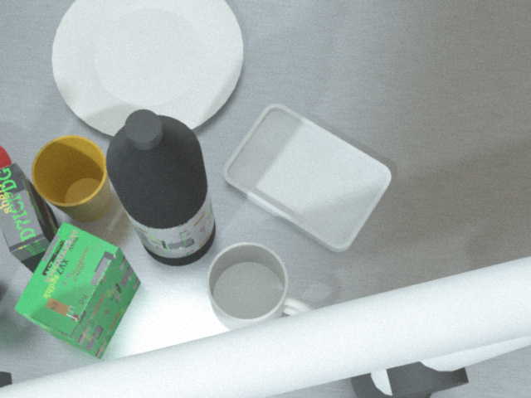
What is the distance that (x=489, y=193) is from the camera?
1.037 metres

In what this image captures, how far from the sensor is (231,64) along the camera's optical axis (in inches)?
42.29

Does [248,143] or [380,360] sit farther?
[248,143]

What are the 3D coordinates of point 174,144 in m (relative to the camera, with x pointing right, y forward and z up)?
(-0.079, 0.763, 0.047)

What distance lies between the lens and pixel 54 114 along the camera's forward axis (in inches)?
42.03

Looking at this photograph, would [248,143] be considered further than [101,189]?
Yes

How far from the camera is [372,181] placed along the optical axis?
1038 millimetres

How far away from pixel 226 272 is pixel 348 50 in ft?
1.045

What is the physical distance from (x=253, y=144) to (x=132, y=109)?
0.153 meters

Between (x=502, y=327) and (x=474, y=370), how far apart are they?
0.401 meters

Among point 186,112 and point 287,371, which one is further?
point 186,112

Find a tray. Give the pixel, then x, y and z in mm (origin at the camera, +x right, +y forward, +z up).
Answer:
(307, 177), at (49, 1040, 26)

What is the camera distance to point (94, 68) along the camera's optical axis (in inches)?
42.58

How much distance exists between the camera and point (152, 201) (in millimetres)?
785

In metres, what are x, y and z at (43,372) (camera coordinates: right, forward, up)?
(-0.245, 0.972, -0.192)

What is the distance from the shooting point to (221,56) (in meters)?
1.079

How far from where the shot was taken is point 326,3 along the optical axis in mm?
1115

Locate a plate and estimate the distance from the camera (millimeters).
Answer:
(147, 59), 1086 millimeters

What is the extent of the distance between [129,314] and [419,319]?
473mm
